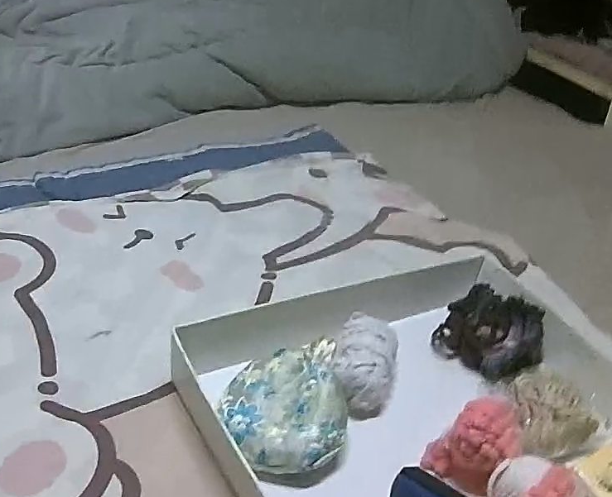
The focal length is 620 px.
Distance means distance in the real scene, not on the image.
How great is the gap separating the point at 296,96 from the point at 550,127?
526 millimetres

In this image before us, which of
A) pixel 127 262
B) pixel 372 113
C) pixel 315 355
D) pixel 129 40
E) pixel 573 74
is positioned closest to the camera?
pixel 315 355

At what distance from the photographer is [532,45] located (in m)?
1.34

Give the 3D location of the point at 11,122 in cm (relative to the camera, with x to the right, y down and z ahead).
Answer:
(-36.8, -17.1, 72.0)

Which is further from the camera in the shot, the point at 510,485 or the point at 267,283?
the point at 267,283

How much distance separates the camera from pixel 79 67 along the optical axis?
2.583ft

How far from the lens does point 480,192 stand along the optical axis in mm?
850

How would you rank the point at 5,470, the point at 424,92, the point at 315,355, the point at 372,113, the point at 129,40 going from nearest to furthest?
1. the point at 5,470
2. the point at 315,355
3. the point at 129,40
4. the point at 372,113
5. the point at 424,92

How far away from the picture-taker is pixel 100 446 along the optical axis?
1.213ft

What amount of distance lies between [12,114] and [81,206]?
0.754 ft

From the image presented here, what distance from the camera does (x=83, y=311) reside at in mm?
482

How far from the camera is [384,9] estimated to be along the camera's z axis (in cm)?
117.0

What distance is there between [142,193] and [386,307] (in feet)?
0.97

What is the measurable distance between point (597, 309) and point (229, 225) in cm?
42.9

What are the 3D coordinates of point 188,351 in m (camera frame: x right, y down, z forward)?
(-0.083, 0.073, 0.429)

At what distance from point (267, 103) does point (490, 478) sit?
2.430 ft

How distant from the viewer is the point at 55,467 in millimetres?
347

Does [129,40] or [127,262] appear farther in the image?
[129,40]

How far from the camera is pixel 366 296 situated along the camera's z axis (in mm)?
511

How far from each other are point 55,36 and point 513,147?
0.77 meters

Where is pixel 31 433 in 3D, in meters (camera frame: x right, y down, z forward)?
(-0.178, 0.121, 0.365)

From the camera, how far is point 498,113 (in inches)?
46.15
